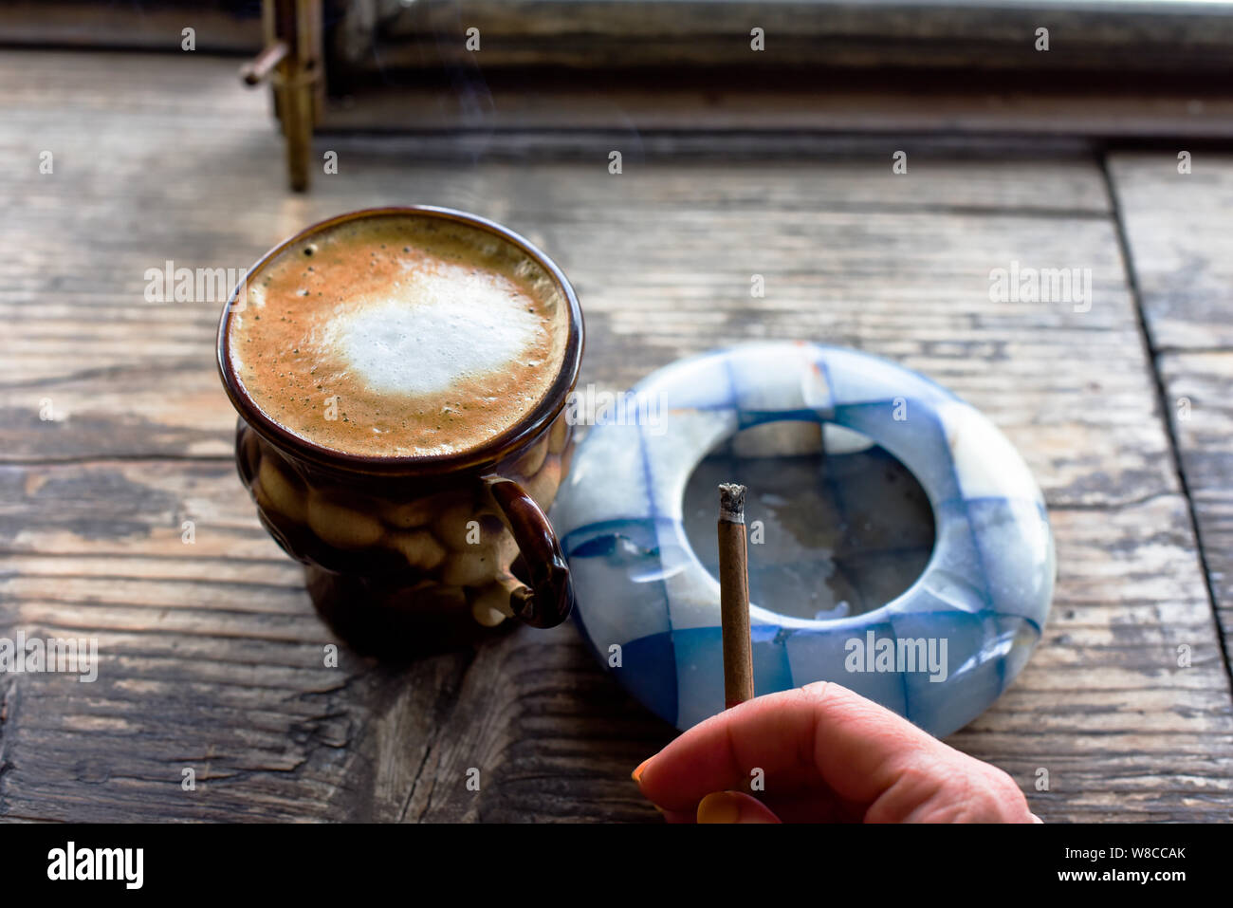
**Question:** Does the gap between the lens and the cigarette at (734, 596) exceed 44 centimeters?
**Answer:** No.

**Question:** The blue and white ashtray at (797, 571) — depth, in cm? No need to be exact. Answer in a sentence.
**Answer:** The blue and white ashtray at (797, 571) sits about 41 centimeters away.

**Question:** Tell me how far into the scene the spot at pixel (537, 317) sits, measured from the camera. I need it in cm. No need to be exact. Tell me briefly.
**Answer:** Around 38 centimeters.

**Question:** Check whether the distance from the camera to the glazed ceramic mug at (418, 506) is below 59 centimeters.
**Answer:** Yes.

